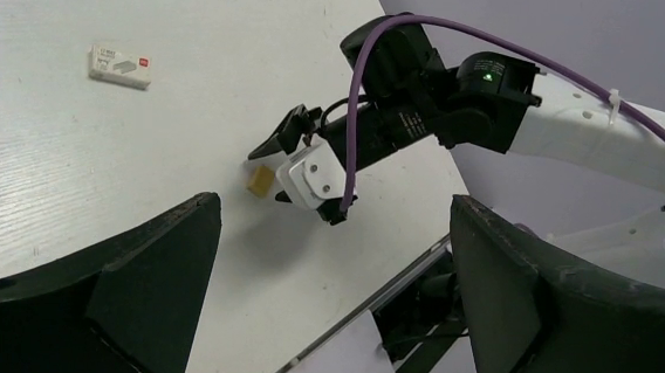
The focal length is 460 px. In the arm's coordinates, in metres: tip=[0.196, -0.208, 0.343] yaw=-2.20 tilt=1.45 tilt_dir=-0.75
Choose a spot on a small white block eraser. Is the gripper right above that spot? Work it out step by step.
Small white block eraser: at (112, 66)
Going straight down, the gripper lands at: (55, 323)
Offset right in the picture: about -0.023 m (measured in the arm's xy plane; from this camera angle, the point appears right of the landing spot)
Offset up in the picture: about 0.234 m
Picture right, in the arm's axes = (cos(yaw), sin(yaw)) = (cos(-2.20), sin(-2.20)) = (-0.589, -0.808)
Picture up, in the arm's axes = (-sin(yaw), cos(yaw)) = (0.808, -0.589)
Move = offset right * picture right + offset up * picture up = -0.023 * (-0.589, -0.808) + 0.234 * (0.808, -0.589) = (0.203, -0.119) m
New position = tip + move = (0.196, -0.208) + (0.203, -0.119) = (0.399, -0.327) m
Length of the move = sqrt(0.203^2 + (-0.119)^2) = 0.235 m
Lined up (within 0.02 m)? 0.235 >= 0.02, so no
